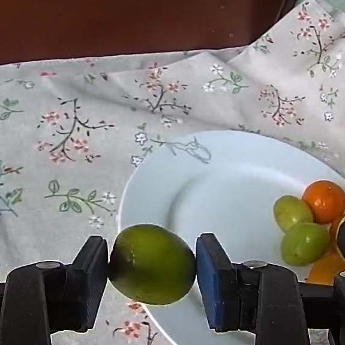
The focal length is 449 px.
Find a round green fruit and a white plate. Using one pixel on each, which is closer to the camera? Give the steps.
Round green fruit: pixel (152, 264), depth ~ 14.4 cm
White plate: pixel (215, 186), depth ~ 31.0 cm
Depths: 14.4 < 31.0
Closer: round green fruit
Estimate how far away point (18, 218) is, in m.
0.262
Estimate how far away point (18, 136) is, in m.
0.305
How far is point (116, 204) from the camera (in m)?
0.289
